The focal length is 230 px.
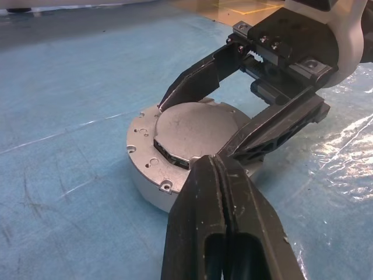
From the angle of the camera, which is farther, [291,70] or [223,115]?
[223,115]

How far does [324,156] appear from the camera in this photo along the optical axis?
19.9cm

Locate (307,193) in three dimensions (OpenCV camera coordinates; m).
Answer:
(0.089, 0.039, 0.170)

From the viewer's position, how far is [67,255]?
0.131 m

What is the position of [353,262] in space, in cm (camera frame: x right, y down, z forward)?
(9.8, 7.2, 13.4)

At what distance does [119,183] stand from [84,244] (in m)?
0.048

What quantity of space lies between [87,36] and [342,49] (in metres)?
0.403

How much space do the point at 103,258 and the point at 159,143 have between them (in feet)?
0.242

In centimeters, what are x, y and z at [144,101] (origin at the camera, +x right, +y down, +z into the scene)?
(-4.8, -4.4, 25.5)

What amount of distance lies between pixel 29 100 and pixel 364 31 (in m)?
0.307

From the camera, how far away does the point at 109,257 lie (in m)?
0.131

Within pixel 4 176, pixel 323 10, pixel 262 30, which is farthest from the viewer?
pixel 4 176

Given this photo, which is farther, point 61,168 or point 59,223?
point 61,168

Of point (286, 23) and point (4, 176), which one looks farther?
point (4, 176)

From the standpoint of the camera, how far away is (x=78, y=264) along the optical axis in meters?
0.128

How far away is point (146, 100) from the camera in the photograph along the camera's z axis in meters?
0.256

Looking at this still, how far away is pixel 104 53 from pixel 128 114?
0.171m

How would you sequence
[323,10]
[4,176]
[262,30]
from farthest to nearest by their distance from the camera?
1. [4,176]
2. [262,30]
3. [323,10]

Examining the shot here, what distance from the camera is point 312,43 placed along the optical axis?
0.439 feet

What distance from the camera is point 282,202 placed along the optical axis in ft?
0.535

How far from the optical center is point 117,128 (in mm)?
218

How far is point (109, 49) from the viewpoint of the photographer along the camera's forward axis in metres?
0.363

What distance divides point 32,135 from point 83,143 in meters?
0.051
